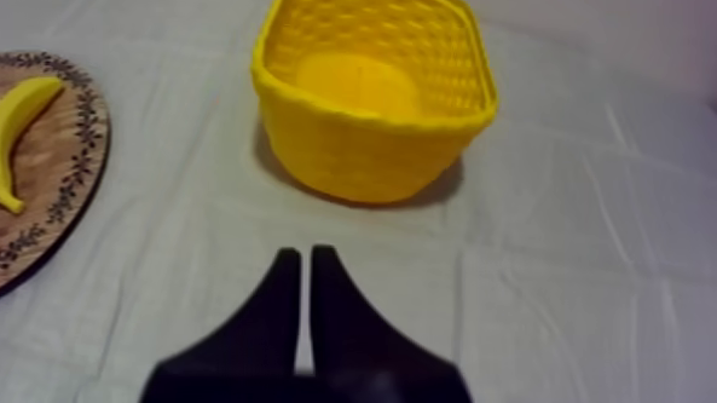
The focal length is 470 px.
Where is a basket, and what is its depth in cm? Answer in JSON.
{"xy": [374, 86], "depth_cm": 47.4}
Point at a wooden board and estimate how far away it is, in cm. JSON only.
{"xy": [1, 243], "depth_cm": 29.7}
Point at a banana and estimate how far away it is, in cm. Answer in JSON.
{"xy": [21, 104], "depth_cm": 35.5}
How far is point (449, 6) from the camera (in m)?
0.43
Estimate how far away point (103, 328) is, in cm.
28.4
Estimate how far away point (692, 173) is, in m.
0.49
